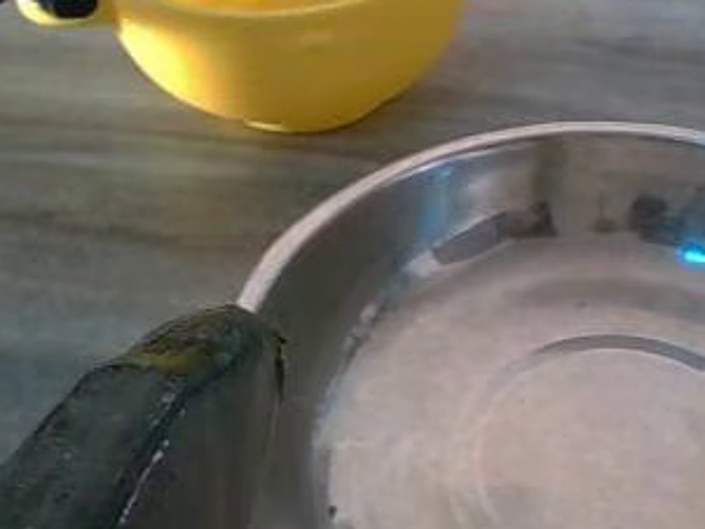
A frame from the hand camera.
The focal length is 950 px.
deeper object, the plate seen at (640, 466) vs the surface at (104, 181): the surface at (104, 181)
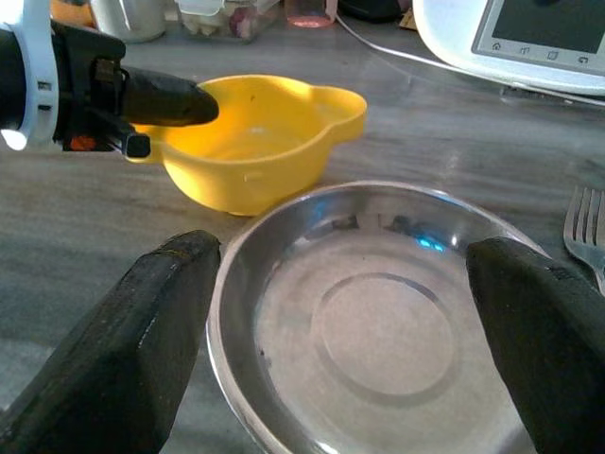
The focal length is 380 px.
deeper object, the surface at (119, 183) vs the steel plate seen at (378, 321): the surface at (119, 183)
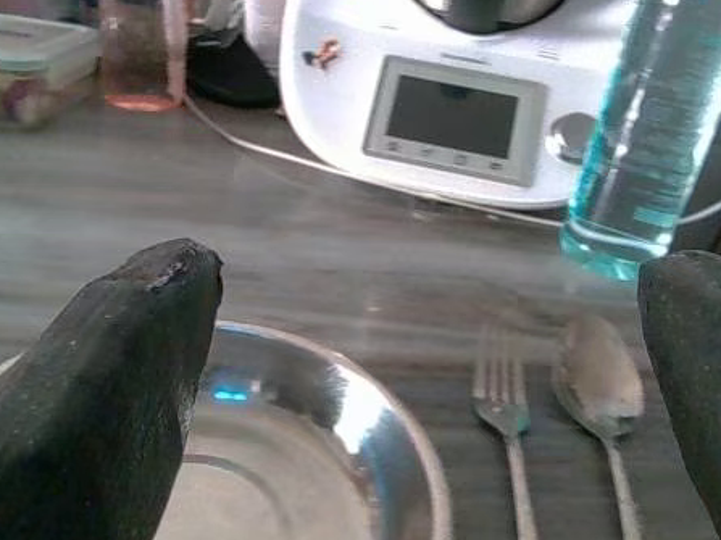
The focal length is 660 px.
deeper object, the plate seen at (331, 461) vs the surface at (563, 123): the surface at (563, 123)
